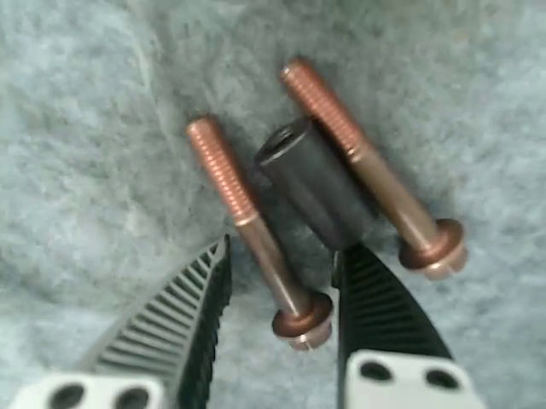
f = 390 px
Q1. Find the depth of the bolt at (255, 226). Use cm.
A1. 10.8 cm

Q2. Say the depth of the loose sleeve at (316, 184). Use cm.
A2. 9.8 cm

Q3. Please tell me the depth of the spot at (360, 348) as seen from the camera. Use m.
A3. 0.082 m

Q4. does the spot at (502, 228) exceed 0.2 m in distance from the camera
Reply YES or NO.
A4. NO

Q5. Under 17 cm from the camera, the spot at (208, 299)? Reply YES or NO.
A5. YES

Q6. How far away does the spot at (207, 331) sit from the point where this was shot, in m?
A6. 0.099 m

